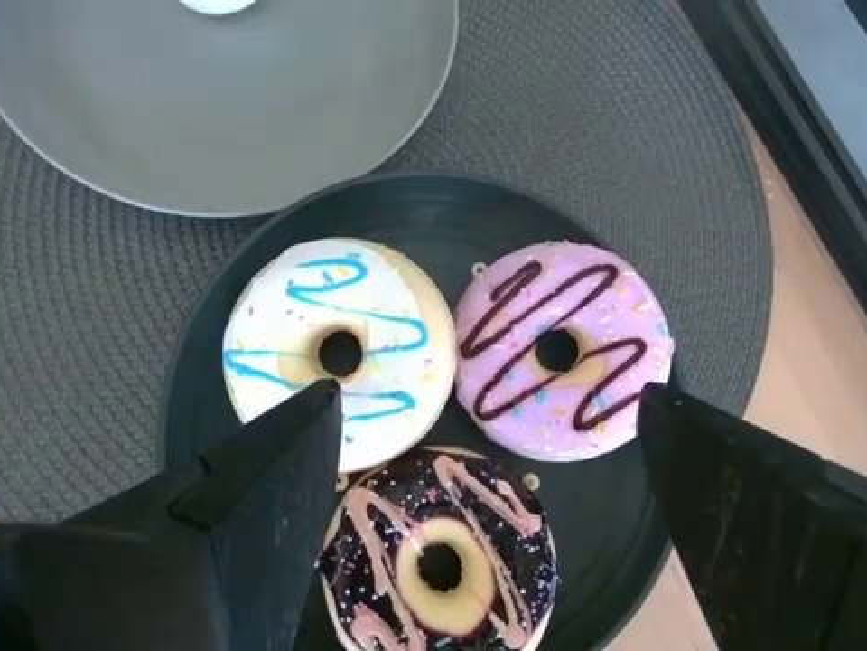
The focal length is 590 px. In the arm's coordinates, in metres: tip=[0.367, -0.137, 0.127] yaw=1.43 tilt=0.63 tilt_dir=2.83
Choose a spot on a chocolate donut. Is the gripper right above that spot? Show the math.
Chocolate donut: at (439, 552)
Spot straight below the gripper: (433, 453)
Gap right in the image: about 0.003 m
Gap up in the image: about -0.033 m
Image right, in the arm's axes = (cos(yaw), sin(yaw)) = (cos(1.43), sin(1.43)) = (0.140, 0.990)
Image up, in the arm's axes = (-sin(yaw), cos(yaw)) = (-0.990, 0.140)
Move = gap right * image right + gap up * image up = 0.003 * (0.140, 0.990) + (-0.033) * (-0.990, 0.140) = (0.033, -0.002) m
Goal = tip + move = (0.367, -0.137) + (0.033, -0.002) = (0.400, -0.139) m
Distance to move = sqrt(0.033^2 + (-0.002)^2) = 0.033 m
Lined up (within 0.02 m)? 0.033 >= 0.02, so no
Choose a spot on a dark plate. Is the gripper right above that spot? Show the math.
Dark plate: at (205, 362)
Spot straight below the gripper: (433, 453)
Gap right in the image: about -0.083 m
Gap up in the image: about 0.033 m
Image right, in the arm's axes = (cos(yaw), sin(yaw)) = (cos(1.43), sin(1.43)) = (0.140, 0.990)
Image up, in the arm's axes = (-sin(yaw), cos(yaw)) = (-0.990, 0.140)
Move = gap right * image right + gap up * image up = -0.083 * (0.140, 0.990) + 0.033 * (-0.990, 0.140) = (-0.044, -0.078) m
Goal = tip + move = (0.367, -0.137) + (-0.044, -0.078) = (0.323, -0.215) m
Distance to move = sqrt((-0.044)^2 + (-0.078)^2) = 0.090 m
Lined up (within 0.02 m)? 0.090 >= 0.02, so no
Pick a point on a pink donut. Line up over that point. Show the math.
Pink donut: at (562, 353)
Spot straight below the gripper: (433, 453)
Gap right in the image: about 0.049 m
Gap up in the image: about 0.037 m
Image right, in the arm's axes = (cos(yaw), sin(yaw)) = (cos(1.43), sin(1.43)) = (0.140, 0.990)
Image up, in the arm's axes = (-sin(yaw), cos(yaw)) = (-0.990, 0.140)
Move = gap right * image right + gap up * image up = 0.049 * (0.140, 0.990) + 0.037 * (-0.990, 0.140) = (-0.030, 0.054) m
Goal = tip + move = (0.367, -0.137) + (-0.030, 0.054) = (0.337, -0.083) m
Distance to move = sqrt((-0.030)^2 + 0.054^2) = 0.062 m
Lined up already (within 0.02 m)? 0.062 >= 0.02, so no
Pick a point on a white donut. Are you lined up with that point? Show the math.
White donut: at (340, 353)
Spot straight below the gripper: (433, 453)
Gap right in the image: about -0.033 m
Gap up in the image: about 0.035 m
Image right, in the arm's axes = (cos(yaw), sin(yaw)) = (cos(1.43), sin(1.43)) = (0.140, 0.990)
Image up, in the arm's axes = (-sin(yaw), cos(yaw)) = (-0.990, 0.140)
Move = gap right * image right + gap up * image up = -0.033 * (0.140, 0.990) + 0.035 * (-0.990, 0.140) = (-0.039, -0.028) m
Goal = tip + move = (0.367, -0.137) + (-0.039, -0.028) = (0.328, -0.165) m
Distance to move = sqrt((-0.039)^2 + (-0.028)^2) = 0.048 m
Lined up (within 0.02 m)? 0.048 >= 0.02, so no
